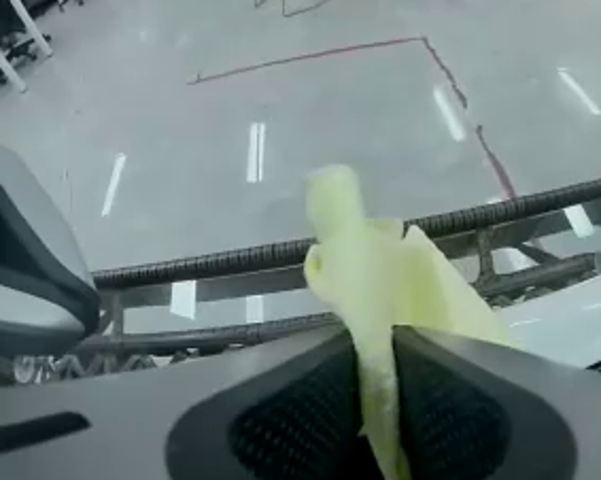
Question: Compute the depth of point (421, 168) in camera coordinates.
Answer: About 98.9 cm from the camera.

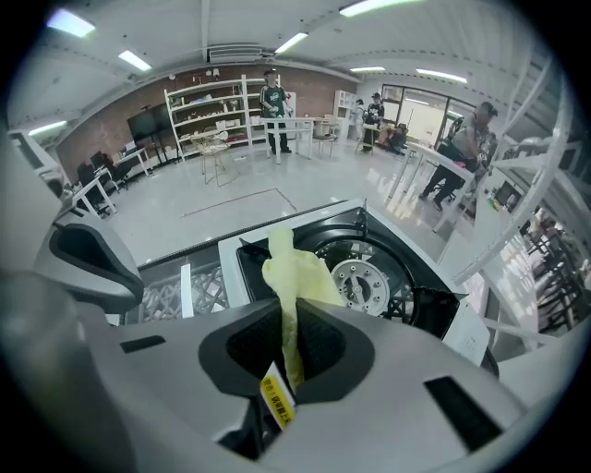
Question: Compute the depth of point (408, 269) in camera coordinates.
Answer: About 14.1 cm from the camera.

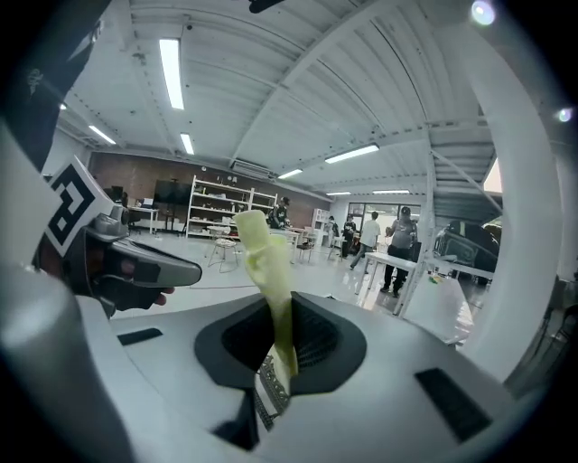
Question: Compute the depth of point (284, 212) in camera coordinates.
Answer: About 355.6 cm from the camera.

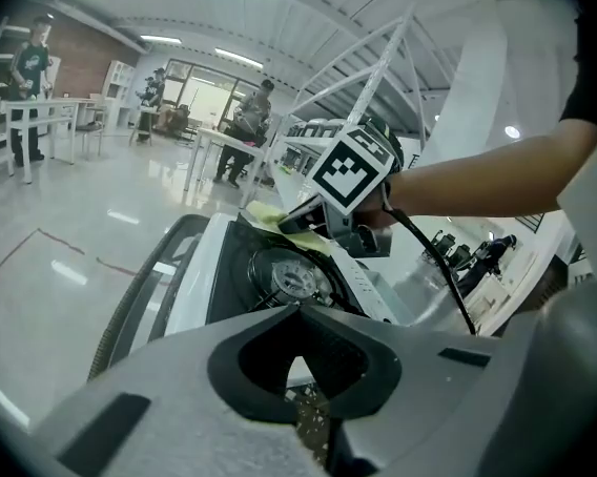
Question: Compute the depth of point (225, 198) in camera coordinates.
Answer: About 197.7 cm from the camera.

